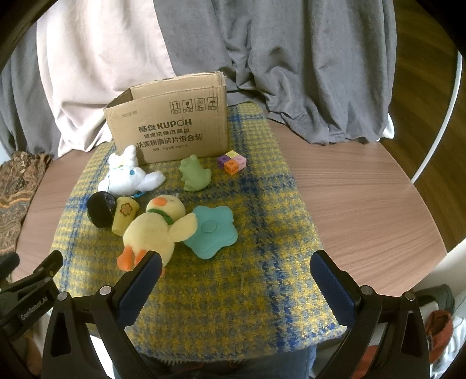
Switching this landscape shot to portrait by rotating it 90 degrees to the right, is the teal star above or below the yellow cup?
Below.

Is the yellow cup closer to the image's right edge than to its left edge?
No.

If a camera's view just spans the coloured cube block near column 232, row 162, would the open cardboard box near column 172, row 128 at that same distance fit inside it too?
No.

